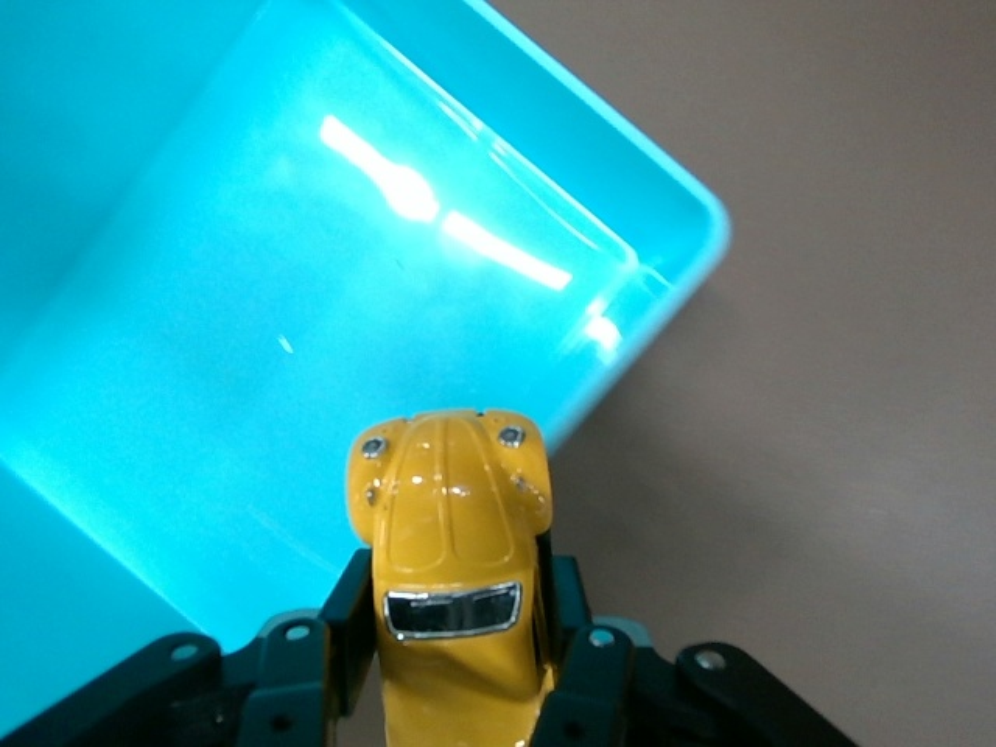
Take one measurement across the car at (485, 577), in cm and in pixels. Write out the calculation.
Actual size ≈ 4.3 cm
Opposite edges: (372, 582), (551, 575)
Size in the image = √((551 − 372)² + (582 − 575)²) = 179 px
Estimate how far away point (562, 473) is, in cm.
30.4
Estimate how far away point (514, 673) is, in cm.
13.1
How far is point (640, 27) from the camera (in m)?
0.284
